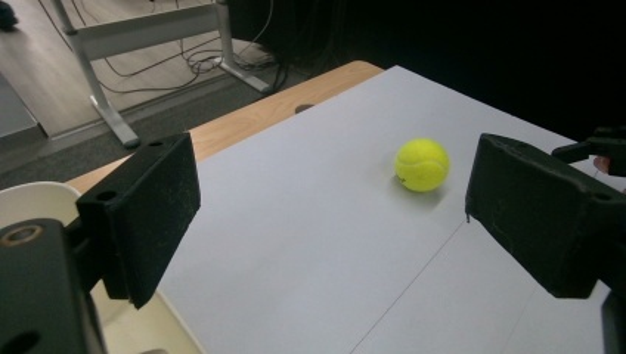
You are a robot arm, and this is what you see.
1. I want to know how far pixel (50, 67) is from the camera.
It's 78.7 inches away.
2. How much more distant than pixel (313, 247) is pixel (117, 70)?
66.5 inches.
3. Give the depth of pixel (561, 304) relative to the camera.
12.4 inches from the camera.
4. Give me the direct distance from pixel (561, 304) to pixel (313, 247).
Estimated: 10.0 inches.
